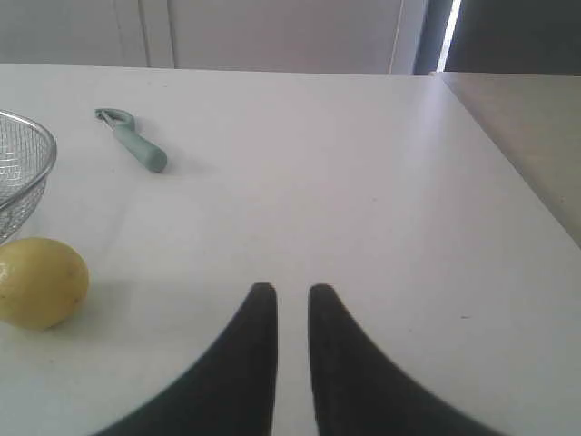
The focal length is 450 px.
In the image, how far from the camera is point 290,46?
1.045 meters

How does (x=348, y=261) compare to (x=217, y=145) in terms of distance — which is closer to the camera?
(x=348, y=261)

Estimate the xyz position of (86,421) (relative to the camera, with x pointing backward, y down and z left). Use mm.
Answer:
(-249, 122, 112)

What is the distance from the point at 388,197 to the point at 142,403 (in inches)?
11.12

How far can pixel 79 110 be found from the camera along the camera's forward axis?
548mm

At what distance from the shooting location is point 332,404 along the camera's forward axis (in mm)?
66

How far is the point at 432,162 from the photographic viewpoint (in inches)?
19.77

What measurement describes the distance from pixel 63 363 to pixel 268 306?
0.232 metres

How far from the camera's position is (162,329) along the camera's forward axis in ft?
0.985

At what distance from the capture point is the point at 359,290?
34.0cm

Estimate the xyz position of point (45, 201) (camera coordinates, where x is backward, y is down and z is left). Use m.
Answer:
(-0.403, 0.002, 0.217)

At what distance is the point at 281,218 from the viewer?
1.324ft

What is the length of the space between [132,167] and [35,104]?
20.0 cm

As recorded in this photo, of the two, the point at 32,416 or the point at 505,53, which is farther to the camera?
the point at 505,53

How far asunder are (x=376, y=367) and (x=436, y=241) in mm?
337

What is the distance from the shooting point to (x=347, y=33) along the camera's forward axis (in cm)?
102.9

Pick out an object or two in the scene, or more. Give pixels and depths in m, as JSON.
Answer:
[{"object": "lemon", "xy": [41, 282], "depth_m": 0.282}, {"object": "peeler", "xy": [132, 138], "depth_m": 0.479}]

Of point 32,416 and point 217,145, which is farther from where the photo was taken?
point 217,145
